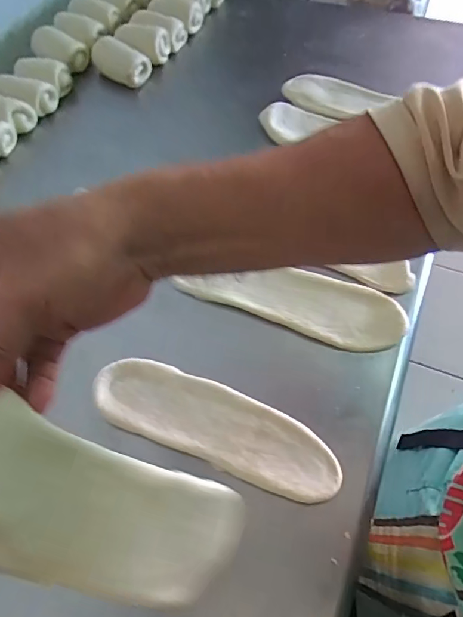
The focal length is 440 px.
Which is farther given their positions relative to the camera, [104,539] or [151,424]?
[151,424]

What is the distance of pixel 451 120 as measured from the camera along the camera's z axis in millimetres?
233

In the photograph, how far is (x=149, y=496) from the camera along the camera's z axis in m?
0.263

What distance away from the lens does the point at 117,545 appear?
0.251m

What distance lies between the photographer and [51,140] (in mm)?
636

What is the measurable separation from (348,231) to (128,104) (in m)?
0.576

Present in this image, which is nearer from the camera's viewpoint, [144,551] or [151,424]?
[144,551]

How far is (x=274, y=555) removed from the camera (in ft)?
2.306

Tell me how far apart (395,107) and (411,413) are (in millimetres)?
1361

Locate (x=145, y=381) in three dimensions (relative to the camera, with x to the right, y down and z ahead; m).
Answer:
(-0.084, 0.072, 0.434)

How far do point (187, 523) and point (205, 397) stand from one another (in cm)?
15.2

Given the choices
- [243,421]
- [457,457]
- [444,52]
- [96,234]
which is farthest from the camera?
[444,52]

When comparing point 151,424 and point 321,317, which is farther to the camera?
point 321,317

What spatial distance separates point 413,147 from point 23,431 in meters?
0.248

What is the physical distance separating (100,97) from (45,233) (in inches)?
23.48

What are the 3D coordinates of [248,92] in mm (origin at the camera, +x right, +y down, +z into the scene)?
(28, -361, 735)

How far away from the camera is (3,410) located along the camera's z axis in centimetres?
21.0

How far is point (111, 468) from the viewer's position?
24.9 cm

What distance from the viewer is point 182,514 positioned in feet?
0.908

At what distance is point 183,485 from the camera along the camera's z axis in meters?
0.277

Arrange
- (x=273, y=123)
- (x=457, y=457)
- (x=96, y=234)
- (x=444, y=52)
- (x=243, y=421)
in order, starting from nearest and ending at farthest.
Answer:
(x=96, y=234), (x=243, y=421), (x=457, y=457), (x=273, y=123), (x=444, y=52)

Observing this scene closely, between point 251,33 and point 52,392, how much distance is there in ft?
2.366

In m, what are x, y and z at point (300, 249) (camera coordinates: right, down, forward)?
(0.040, -0.034, 0.255)
